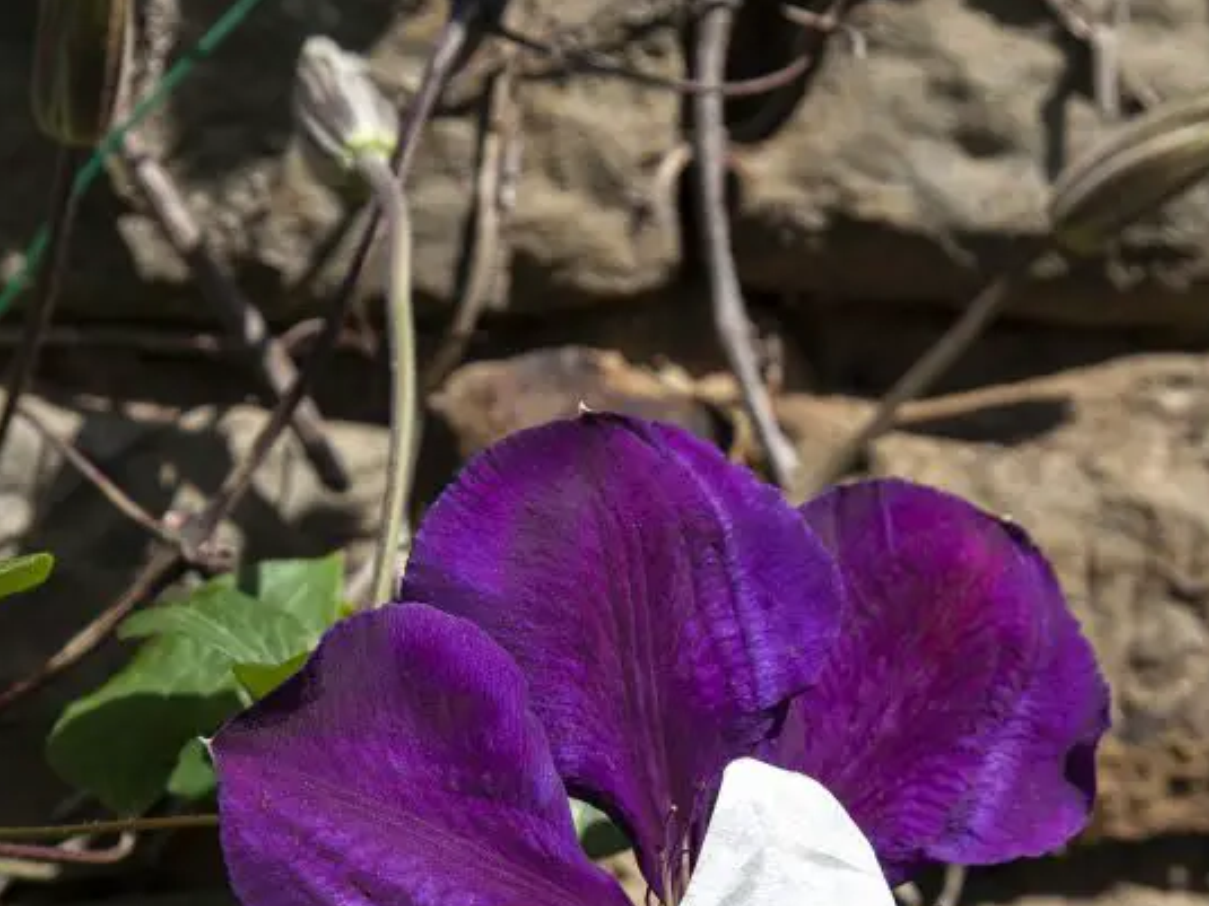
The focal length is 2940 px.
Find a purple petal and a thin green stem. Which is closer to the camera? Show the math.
Purple petal: at (636, 606), depth ≈ 32.2 cm
Thin green stem: at (401, 376), depth ≈ 36.5 cm
Compare the depths: 32.2 < 36.5
Closer: purple petal
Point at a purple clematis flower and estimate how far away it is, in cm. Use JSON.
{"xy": [749, 904], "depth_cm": 29.6}
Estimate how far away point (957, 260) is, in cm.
46.4
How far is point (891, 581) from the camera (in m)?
0.335
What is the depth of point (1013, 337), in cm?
48.2
